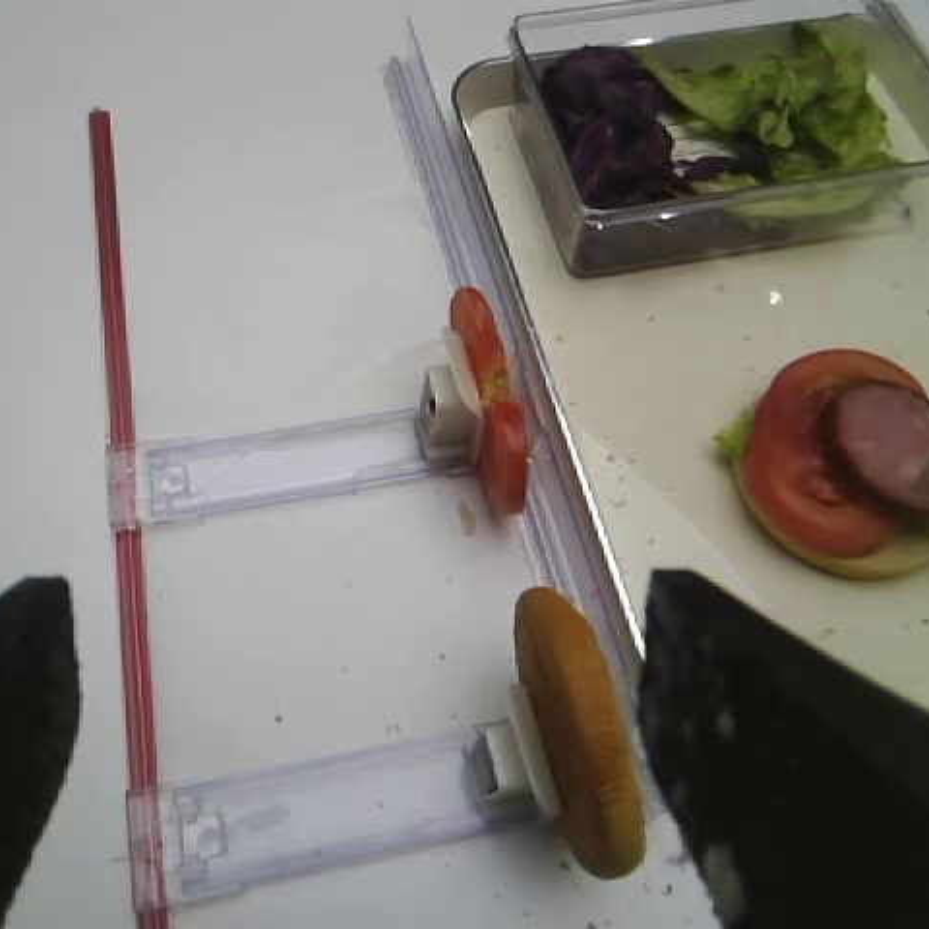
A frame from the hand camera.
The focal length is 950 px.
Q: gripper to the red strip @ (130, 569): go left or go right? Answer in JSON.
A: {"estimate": "left"}
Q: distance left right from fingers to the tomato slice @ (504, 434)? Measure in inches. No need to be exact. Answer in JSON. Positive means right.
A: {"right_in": 2}
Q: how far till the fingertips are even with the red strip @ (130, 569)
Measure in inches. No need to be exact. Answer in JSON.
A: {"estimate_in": 9}
